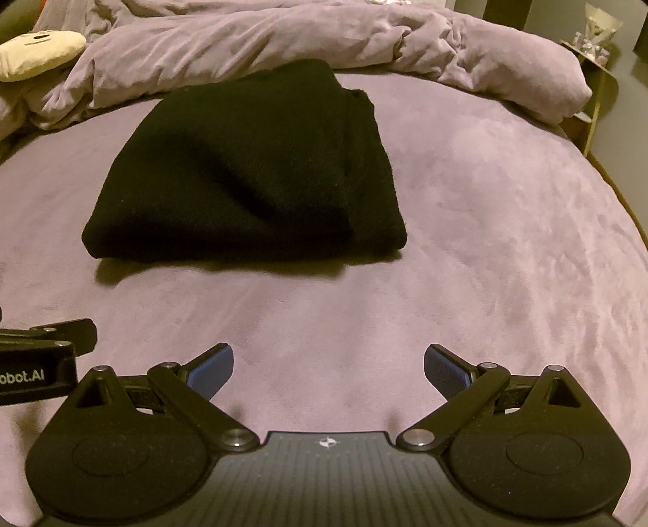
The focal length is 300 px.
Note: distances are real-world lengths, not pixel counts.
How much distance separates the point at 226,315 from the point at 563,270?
0.351 metres

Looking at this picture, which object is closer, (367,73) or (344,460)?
(344,460)

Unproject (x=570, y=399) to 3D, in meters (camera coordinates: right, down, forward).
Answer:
(0.070, 0.038, 0.060)

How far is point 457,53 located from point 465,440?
0.716m

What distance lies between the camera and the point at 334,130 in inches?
10.49

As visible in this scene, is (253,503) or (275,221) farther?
(275,221)

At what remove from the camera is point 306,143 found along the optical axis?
251 millimetres

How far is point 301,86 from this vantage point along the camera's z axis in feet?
1.002

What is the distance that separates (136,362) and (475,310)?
285 millimetres

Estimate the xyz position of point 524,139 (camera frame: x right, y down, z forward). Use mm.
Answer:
(359, -226, 437)

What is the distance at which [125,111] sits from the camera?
0.451m

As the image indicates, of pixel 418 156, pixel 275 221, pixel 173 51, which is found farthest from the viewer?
pixel 173 51

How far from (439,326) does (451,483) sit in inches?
8.10

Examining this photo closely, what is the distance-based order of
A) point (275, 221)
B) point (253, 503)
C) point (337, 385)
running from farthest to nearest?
point (275, 221), point (337, 385), point (253, 503)

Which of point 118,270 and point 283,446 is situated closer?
point 283,446

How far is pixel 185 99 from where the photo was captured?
29.8 cm

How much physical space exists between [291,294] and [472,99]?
1.777ft

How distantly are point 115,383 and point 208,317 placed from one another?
0.168 metres

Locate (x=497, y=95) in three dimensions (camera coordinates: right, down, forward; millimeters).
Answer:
(372, -365, 515)

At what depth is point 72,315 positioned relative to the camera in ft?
0.714

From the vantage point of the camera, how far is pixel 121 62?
1.338 ft

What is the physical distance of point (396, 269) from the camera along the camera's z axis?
26.5 cm

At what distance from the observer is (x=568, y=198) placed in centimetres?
35.3
